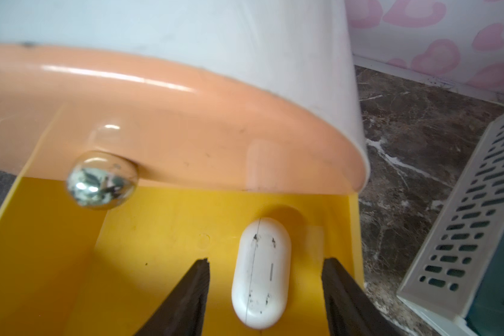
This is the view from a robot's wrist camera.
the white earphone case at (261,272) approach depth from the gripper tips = 2.9 centimeters
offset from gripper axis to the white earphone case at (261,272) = 0.2 centimeters left; 4.1 centimeters down
